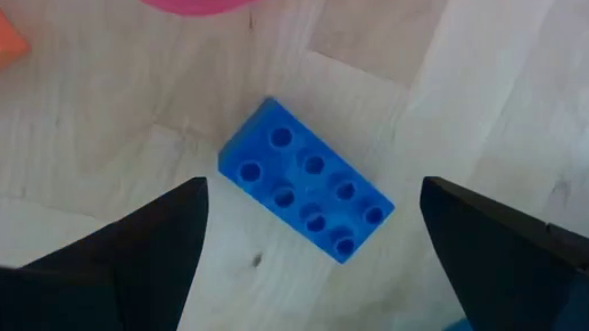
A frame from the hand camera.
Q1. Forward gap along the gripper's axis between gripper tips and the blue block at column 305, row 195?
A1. 16 mm.

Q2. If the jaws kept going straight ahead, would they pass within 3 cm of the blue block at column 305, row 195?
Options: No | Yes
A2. Yes

